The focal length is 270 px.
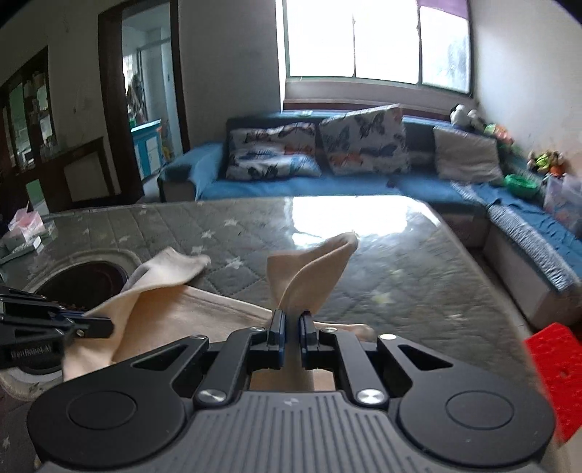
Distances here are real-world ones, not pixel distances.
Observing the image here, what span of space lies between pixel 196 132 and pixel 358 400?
2.256 metres

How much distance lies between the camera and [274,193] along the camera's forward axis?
1.397m

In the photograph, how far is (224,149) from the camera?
174.8cm

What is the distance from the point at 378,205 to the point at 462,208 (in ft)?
3.831

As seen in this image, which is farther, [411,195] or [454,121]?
[454,121]

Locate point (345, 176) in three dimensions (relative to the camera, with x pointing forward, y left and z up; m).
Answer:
(1.620, -0.327, 0.471)

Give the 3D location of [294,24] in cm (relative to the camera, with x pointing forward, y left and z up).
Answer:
(193.8, -1.9, 222.2)

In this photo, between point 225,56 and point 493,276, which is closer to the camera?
point 493,276

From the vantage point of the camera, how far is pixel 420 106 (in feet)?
7.166

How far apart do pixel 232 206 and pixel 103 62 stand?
2484 mm

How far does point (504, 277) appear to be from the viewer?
116.6cm

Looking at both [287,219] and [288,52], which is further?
[288,52]

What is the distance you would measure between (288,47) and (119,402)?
2892 millimetres

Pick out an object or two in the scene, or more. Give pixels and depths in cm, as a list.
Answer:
- sofa (327, 186): 147.9 cm

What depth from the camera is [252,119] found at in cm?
177.8

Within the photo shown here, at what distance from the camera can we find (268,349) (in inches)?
3.63

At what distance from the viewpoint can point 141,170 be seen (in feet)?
8.856

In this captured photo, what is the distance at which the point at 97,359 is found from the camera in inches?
7.45
